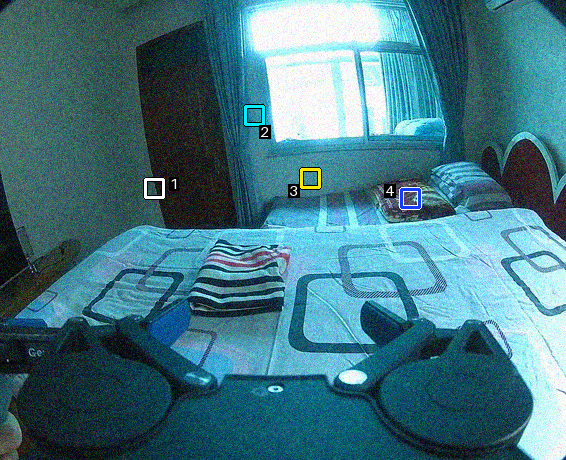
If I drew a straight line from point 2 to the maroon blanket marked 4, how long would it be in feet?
about 4.7 ft
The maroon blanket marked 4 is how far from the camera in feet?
about 5.2 ft
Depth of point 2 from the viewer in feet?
about 6.8 ft
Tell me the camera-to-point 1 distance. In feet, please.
about 8.0 ft
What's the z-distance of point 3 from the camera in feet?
about 7.3 ft
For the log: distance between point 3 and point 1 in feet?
about 5.1 ft
